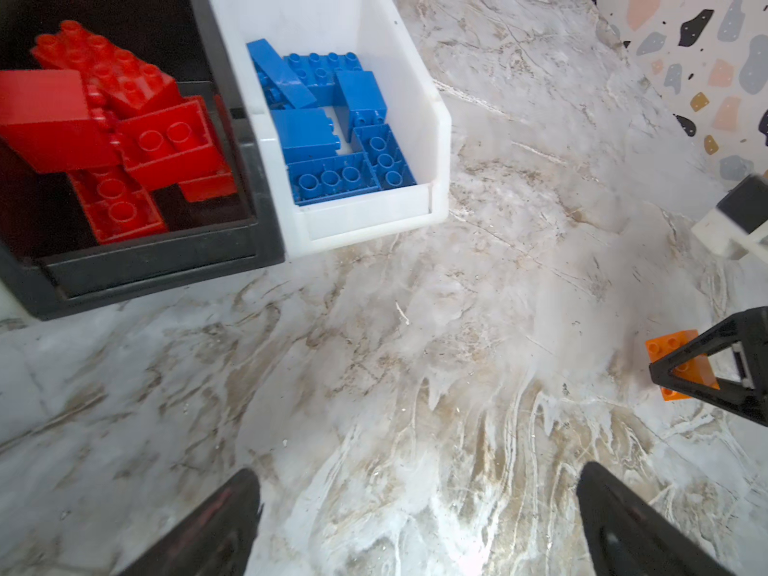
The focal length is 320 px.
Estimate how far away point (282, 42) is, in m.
0.254
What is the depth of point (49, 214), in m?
0.173
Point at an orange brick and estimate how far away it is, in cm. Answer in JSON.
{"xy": [693, 370], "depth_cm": 25.5}
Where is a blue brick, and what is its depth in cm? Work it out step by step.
Location: (309, 140)
Endpoints: (302, 109), (310, 159)
Size in the image = sqrt((310 - 302)^2 + (159 - 109)^2) = 51 px
Physical size: about 3.5 cm
Distance from the camera = focal length * physical size / size in the image = 320 * 3.5 / 51 = 22.0 cm
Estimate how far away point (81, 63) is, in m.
0.186
